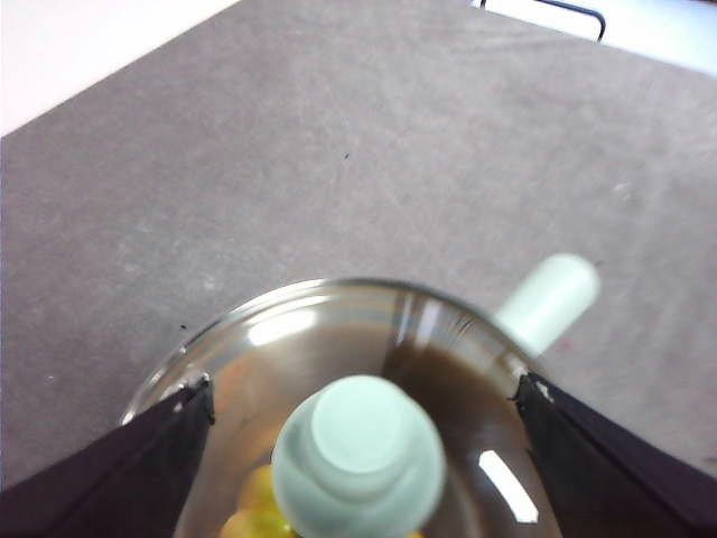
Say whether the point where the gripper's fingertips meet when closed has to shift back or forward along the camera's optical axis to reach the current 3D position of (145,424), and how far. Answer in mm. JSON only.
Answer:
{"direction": "back", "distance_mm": 27}

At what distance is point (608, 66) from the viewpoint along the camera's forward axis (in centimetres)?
62.0

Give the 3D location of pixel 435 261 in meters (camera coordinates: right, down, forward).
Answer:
(0.055, -0.006, 0.410)

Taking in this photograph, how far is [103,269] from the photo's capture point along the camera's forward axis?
38.7 centimetres

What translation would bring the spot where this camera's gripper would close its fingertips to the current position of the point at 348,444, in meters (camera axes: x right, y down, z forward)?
(-0.005, 0.014, 0.003)

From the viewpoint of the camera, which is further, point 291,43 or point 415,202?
point 291,43

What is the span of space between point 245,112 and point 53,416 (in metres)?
0.337

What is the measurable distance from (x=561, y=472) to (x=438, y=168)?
16.13 inches

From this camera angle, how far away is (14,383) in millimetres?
327

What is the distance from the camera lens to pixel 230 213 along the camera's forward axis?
0.432 metres

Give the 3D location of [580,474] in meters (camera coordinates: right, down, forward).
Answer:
(0.038, 0.037, 0.092)

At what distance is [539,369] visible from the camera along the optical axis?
0.195 metres

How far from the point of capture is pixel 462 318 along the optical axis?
20.6cm

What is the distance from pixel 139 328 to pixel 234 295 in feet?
0.223

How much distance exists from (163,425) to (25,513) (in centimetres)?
2.8

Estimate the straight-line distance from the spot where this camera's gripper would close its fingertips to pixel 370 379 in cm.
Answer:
1.5

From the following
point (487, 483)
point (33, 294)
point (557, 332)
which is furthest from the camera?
point (33, 294)

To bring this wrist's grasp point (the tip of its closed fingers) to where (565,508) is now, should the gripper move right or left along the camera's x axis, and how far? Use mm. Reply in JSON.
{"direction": "right", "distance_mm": 37}

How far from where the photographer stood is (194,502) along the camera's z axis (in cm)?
16.8

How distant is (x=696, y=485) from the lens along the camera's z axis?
0.241ft

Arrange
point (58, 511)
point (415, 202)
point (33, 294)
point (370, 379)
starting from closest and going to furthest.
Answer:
1. point (58, 511)
2. point (370, 379)
3. point (33, 294)
4. point (415, 202)

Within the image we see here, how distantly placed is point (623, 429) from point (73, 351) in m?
0.350

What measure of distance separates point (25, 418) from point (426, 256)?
295 millimetres

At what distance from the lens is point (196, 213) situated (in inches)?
16.93

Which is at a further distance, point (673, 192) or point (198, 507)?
point (673, 192)

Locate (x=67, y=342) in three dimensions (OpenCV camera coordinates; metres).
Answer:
(-0.203, 0.050, 0.347)
